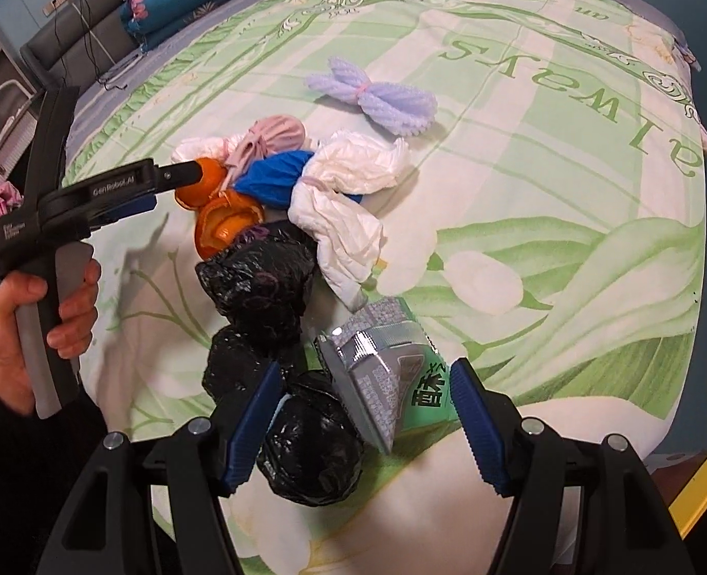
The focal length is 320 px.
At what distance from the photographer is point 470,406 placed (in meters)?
0.09

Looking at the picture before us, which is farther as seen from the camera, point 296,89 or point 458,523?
point 296,89

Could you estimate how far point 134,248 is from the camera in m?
0.28

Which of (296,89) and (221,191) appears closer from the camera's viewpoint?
(221,191)

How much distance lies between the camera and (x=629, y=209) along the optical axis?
16.9cm

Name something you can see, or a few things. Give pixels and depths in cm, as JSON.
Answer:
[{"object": "lowest black bag", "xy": [311, 456], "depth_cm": 12.9}]

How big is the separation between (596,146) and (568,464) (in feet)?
0.88

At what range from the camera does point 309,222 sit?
18.0 cm

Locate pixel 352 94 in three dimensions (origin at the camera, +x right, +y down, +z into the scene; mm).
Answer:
(-3, -184, 262)

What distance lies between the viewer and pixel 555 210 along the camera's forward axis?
186 mm

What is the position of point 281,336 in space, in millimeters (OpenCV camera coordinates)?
(-42, 28, 179)

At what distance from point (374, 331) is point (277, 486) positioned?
0.09 m

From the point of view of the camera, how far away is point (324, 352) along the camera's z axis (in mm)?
142

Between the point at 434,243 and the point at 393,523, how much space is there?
174mm

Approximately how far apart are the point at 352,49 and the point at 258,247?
14.05 inches

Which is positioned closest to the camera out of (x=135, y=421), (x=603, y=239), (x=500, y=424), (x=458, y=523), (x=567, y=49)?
(x=500, y=424)

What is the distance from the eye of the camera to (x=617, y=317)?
14.9 centimetres

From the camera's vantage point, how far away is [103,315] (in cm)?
25.3
